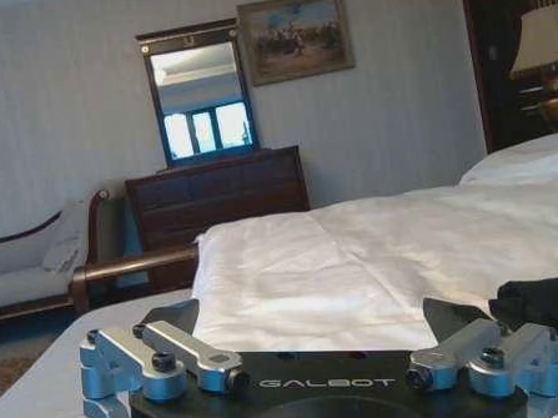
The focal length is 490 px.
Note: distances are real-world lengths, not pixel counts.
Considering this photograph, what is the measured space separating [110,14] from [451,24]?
8.482 feet

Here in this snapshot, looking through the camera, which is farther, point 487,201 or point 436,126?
point 436,126

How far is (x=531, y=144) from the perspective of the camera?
6.142 feet

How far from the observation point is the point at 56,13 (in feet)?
11.500

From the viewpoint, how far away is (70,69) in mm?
3553

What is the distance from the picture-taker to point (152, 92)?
3.569m

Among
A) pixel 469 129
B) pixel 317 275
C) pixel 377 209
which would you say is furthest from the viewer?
pixel 469 129

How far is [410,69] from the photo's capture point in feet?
12.444

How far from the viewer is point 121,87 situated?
3.598 meters

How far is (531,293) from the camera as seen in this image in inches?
20.38

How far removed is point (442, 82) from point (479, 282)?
11.329 ft

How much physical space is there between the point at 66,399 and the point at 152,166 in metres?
2.813

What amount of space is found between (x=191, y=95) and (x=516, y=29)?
244.7 cm

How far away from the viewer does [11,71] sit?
11.541 ft

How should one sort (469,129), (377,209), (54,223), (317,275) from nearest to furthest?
1. (317,275)
2. (377,209)
3. (54,223)
4. (469,129)

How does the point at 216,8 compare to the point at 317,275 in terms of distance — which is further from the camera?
the point at 216,8

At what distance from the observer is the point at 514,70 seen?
2644 mm

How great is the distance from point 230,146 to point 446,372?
11.836ft

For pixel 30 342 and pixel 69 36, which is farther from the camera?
pixel 69 36

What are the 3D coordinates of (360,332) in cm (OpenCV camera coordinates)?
(9.4, 14.3, 57.5)

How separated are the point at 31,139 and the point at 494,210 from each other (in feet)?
11.136

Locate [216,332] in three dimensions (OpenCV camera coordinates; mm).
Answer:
(-86, 170, 687)

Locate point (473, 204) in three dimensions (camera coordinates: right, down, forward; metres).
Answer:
(0.498, -0.013, 1.252)
